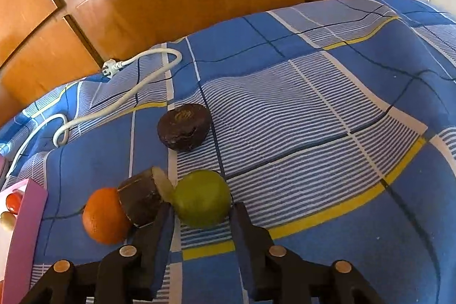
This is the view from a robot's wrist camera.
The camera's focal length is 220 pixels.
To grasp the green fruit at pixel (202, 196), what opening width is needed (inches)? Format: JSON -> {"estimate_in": 1.2}
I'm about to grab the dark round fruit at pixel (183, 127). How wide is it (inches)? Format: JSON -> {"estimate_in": 1.7}
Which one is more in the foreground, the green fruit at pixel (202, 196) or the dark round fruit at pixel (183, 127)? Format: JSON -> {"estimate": "green fruit"}
